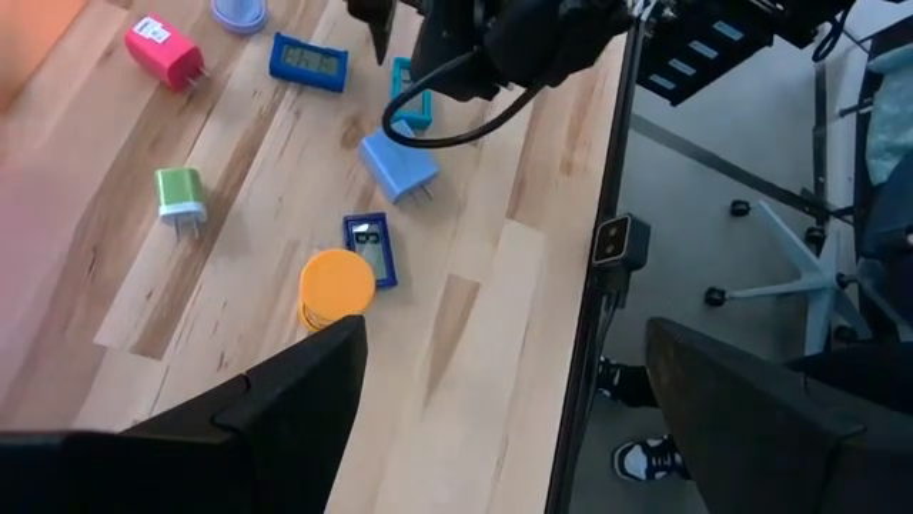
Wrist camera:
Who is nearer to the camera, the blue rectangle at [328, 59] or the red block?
The red block.
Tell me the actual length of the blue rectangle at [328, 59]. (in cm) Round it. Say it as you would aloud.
Six centimetres.
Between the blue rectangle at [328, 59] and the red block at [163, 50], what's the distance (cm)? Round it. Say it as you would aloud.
Thirteen centimetres.
